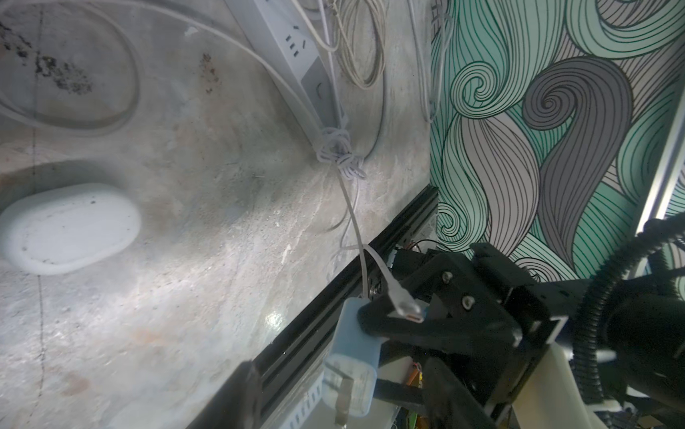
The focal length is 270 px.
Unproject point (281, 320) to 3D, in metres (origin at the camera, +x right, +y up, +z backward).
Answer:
(-0.073, -0.118, -0.316)

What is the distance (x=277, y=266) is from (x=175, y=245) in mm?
111

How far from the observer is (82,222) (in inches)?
5.77

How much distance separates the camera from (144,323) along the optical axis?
0.203 metres

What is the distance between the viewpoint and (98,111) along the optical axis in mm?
166

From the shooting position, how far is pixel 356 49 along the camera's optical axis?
0.363 metres

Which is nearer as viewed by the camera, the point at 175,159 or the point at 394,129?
the point at 175,159

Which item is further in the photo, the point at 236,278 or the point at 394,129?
the point at 394,129

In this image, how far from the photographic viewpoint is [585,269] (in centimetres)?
63.3

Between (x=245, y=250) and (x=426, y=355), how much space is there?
0.182 m

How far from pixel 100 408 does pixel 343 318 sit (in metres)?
0.186

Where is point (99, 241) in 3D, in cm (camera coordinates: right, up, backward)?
(-14.0, -1.5, -15.3)

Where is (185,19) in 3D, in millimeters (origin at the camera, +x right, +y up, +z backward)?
(-116, 134, -198)

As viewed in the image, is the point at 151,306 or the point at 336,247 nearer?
the point at 151,306

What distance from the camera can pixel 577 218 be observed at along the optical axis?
1.980ft

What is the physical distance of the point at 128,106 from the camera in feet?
0.585

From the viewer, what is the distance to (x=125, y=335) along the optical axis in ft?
0.635

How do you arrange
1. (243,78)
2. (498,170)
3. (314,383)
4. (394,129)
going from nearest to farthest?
(243,78)
(314,383)
(394,129)
(498,170)

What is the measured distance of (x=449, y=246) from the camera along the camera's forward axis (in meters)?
0.797

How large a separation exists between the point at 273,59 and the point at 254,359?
28.3cm

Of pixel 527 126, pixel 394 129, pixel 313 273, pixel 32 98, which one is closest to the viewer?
pixel 32 98

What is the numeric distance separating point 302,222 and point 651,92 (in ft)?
2.103

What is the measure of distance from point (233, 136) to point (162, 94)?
59 millimetres
